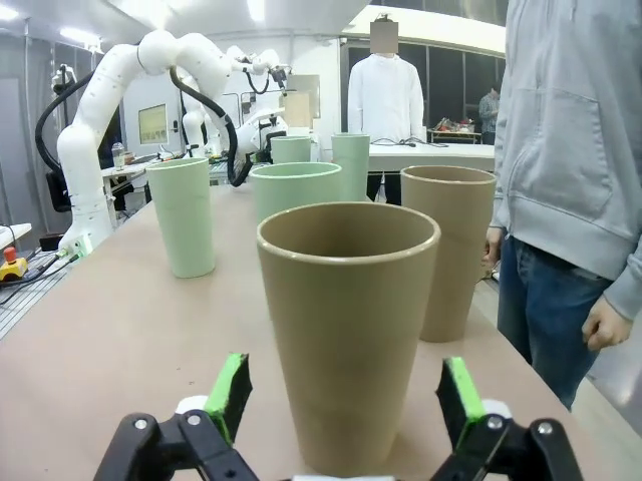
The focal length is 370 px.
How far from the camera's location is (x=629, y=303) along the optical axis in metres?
0.351

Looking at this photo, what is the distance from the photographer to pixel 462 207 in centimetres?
25.4

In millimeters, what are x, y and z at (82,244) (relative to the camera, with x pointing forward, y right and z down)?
(891, -650, -18)

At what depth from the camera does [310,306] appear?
5.26 inches

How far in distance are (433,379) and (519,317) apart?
0.516 meters

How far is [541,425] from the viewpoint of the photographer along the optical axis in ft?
0.257

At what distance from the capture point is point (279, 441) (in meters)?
0.222

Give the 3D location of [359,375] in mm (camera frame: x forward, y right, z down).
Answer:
(145, 19, 52)

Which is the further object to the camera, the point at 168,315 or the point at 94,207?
the point at 94,207

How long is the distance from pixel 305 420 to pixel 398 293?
0.283ft

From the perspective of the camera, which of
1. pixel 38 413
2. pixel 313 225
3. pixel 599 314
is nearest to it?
pixel 313 225

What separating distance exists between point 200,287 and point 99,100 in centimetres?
70.1

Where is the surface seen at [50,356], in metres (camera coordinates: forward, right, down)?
(0.355, -0.323, 0.130)

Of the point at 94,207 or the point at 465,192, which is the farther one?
the point at 94,207

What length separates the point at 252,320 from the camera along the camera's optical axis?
38.3cm

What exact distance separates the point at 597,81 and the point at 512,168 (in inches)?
9.22

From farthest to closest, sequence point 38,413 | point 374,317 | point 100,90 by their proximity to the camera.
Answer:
point 100,90
point 38,413
point 374,317

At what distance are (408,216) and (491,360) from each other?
0.534 ft

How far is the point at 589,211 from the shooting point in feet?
1.391

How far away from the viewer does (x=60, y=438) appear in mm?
228

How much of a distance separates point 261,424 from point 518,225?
53.5 centimetres

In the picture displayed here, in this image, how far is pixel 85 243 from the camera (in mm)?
896

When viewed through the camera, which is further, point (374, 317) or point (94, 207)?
point (94, 207)
